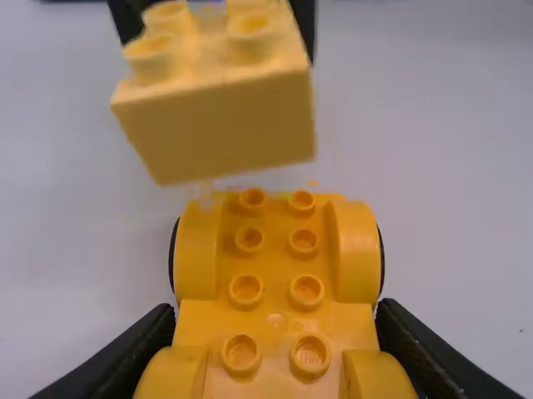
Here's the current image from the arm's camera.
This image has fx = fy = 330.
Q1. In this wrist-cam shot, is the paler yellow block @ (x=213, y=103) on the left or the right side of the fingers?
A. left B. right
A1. A

